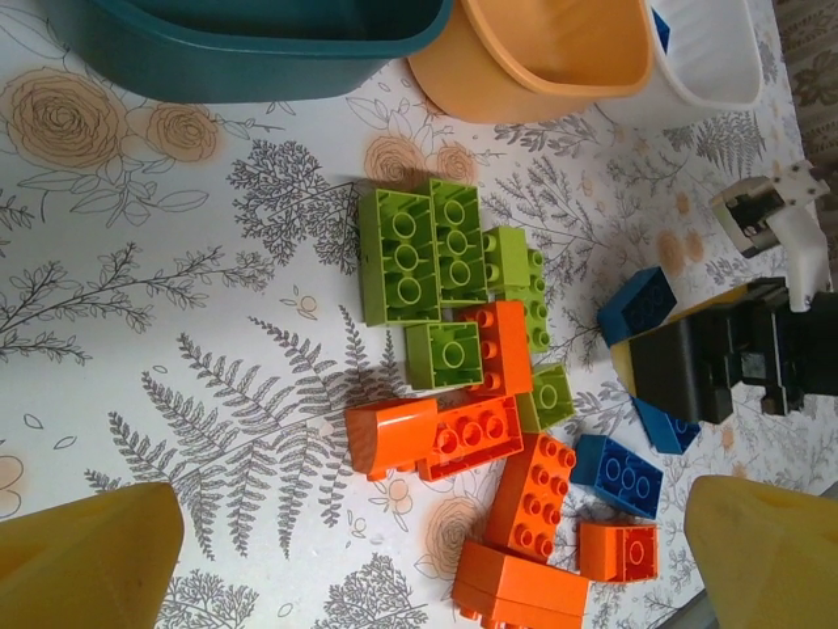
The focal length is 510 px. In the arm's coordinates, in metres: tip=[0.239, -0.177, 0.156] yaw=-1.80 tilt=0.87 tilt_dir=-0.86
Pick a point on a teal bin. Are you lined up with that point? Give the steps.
Teal bin: at (178, 51)
Where the gripper would land if it went straight down: (234, 460)
Error right in the image ≈ -0.043 m
Error up in the image ≈ 0.131 m
Image right, in the arm's axes = (cos(yaw), sin(yaw)) = (cos(-1.80), sin(-1.80)) = (-0.227, -0.974)
Image up, in the arm's axes = (-sin(yaw), cos(yaw)) = (0.974, -0.227)
Move = error right × image right + error up × image up = -0.043 × (-0.227, -0.974) + 0.131 × (0.974, -0.227) = (0.137, 0.012) m
New position = tip + move = (0.239, -0.177) + (0.137, 0.012) = (0.376, -0.165) m
Distance to move = √(0.137² + 0.012²) = 0.138 m
Lined up (within 0.02 m)? 0.138 ≥ 0.02, so no
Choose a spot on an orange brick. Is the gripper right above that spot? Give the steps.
Orange brick: at (525, 516)
Where the gripper would land if it went straight down: (234, 460)
Error right in the image ≈ 0.145 m
Error up in the image ≈ -0.035 m
Image right, in the arm's axes = (cos(yaw), sin(yaw)) = (cos(-1.80), sin(-1.80)) = (-0.227, -0.974)
Image up, in the arm's axes = (-sin(yaw), cos(yaw)) = (0.974, -0.227)
Move = error right × image right + error up × image up = 0.145 × (-0.227, -0.974) + (-0.035) × (0.974, -0.227) = (-0.067, -0.133) m
New position = tip + move = (0.239, -0.177) + (-0.067, -0.133) = (0.172, -0.310) m
Distance to move = √((-0.067)² + (-0.133)²) = 0.149 m
Lined up (within 0.02 m)? 0.149 ≥ 0.02, so no
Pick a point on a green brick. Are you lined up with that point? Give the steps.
Green brick: at (443, 350)
Where the gripper would land if it went straight down: (234, 460)
Error right in the image ≈ 0.089 m
Error up in the image ≈ 0.049 m
Image right, in the arm's axes = (cos(yaw), sin(yaw)) = (cos(-1.80), sin(-1.80)) = (-0.227, -0.974)
Image up, in the arm's axes = (-sin(yaw), cos(yaw)) = (0.974, -0.227)
Move = error right × image right + error up × image up = 0.089 × (-0.227, -0.974) + 0.049 × (0.974, -0.227) = (0.028, -0.098) m
New position = tip + move = (0.239, -0.177) + (0.028, -0.098) = (0.267, -0.275) m
Distance to move = √(0.028² + (-0.098)²) = 0.102 m
Lined up (within 0.02 m)? 0.102 ≥ 0.02, so no
